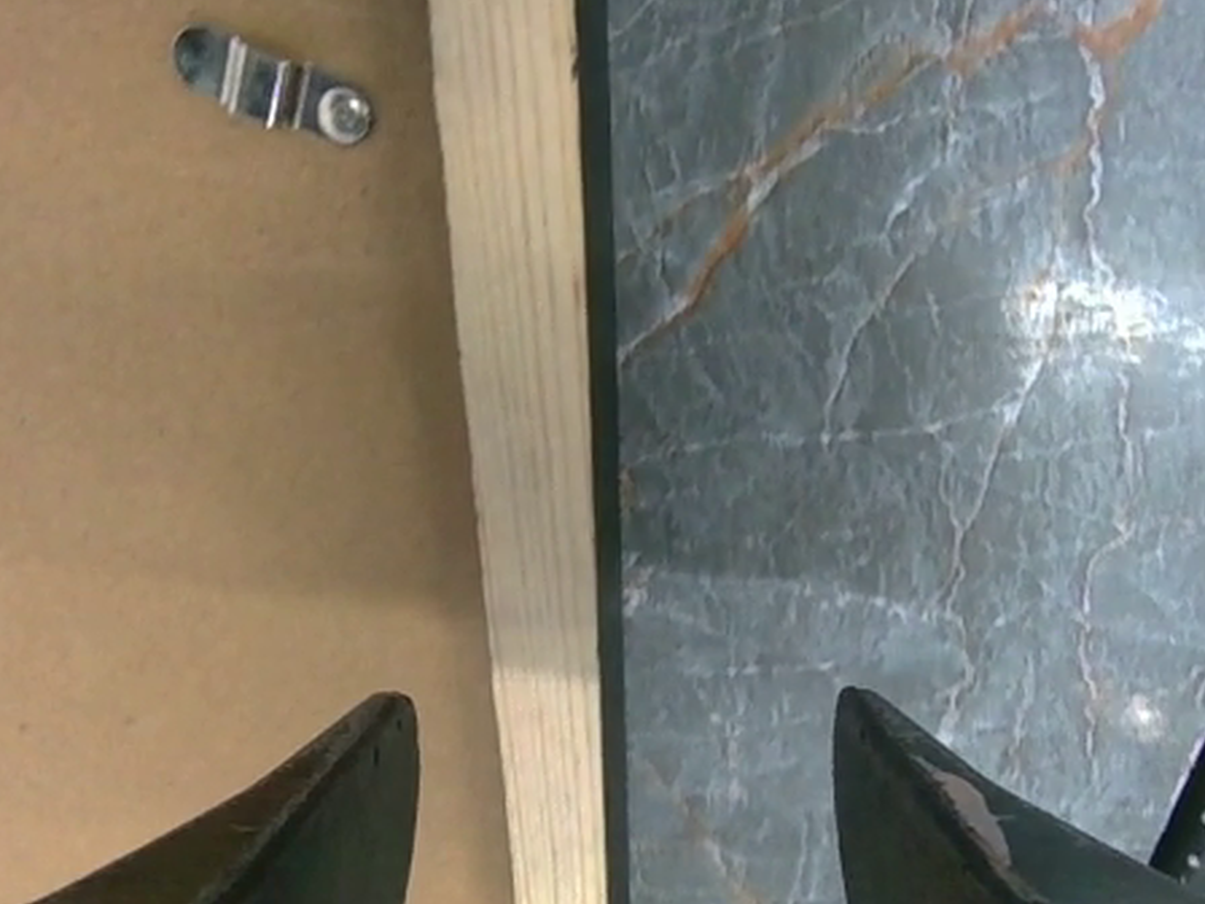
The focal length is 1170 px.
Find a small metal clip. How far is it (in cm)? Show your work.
Position in the image: (264, 87)
Endpoints: (173, 51), (368, 128)
Size in the image = √((368 − 173)² + (128 − 51)²) = 210 px
Physical size ≈ 2.3 cm
Distance = focal length × physical size / size in the image = 1170 × 2.3 / 210 = 12.8 cm
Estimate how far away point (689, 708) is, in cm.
18.5
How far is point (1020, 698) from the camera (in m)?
0.175
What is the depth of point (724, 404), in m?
0.156
